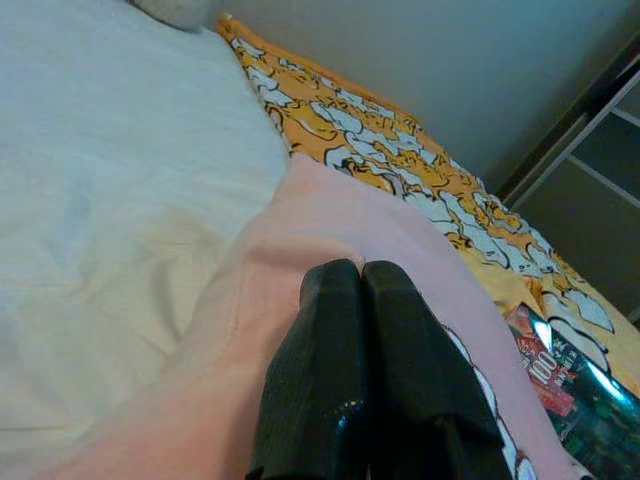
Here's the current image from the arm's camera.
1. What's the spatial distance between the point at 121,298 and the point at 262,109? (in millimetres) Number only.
587
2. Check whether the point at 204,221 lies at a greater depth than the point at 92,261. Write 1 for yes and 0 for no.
1
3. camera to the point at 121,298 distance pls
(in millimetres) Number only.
310
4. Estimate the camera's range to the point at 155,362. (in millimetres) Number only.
282
